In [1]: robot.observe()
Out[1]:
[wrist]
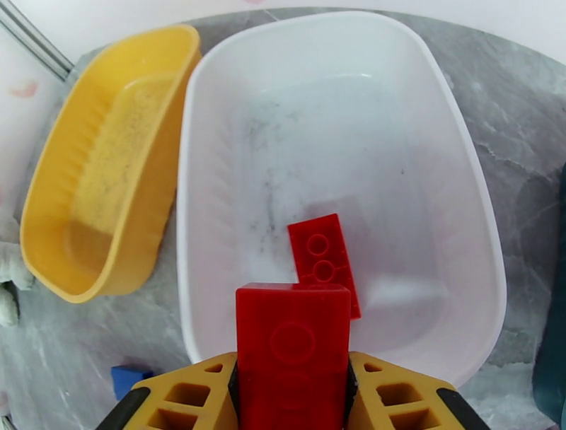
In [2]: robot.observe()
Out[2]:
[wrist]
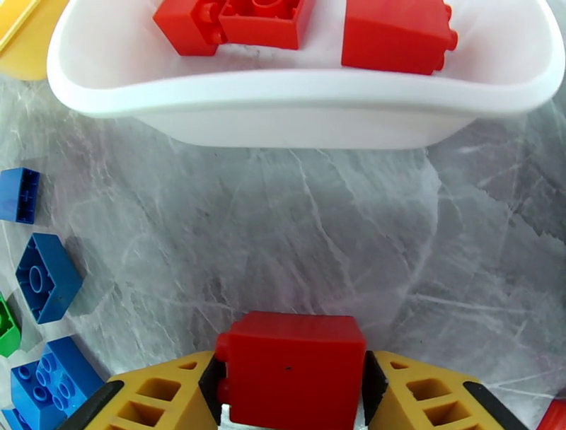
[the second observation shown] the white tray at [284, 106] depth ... 2.0 inches
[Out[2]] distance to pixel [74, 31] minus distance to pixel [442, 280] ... -1.6 inches
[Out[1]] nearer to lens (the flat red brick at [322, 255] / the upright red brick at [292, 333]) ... the upright red brick
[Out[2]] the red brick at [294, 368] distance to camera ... 3.0 inches
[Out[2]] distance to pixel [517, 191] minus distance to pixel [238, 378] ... 0.9 inches
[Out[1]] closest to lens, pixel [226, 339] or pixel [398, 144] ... pixel [226, 339]
